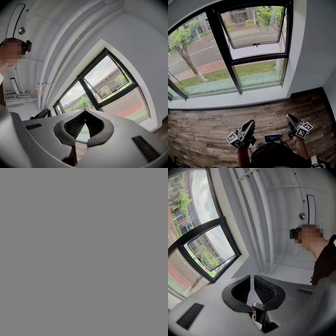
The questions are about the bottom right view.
Operator: Estimate the extra distance from the camera to the surface at (269, 216) compared with the surface at (259, 293). Tell me briefly.
Robot: Roughly 0.473 meters.
Operator: Need the farther of the surface at (223, 222) and the surface at (234, 260) from the camera. Answer in a sentence.
Robot: The surface at (234, 260) is further away.
Operator: What's the range from the camera to the surface at (260, 281)? Answer in a sentence.
Robot: It's 0.080 meters away.
Operator: what is distance between the surface at (269, 216) and the surface at (223, 222)
Tell me briefly.
Robot: 0.737 meters or so.
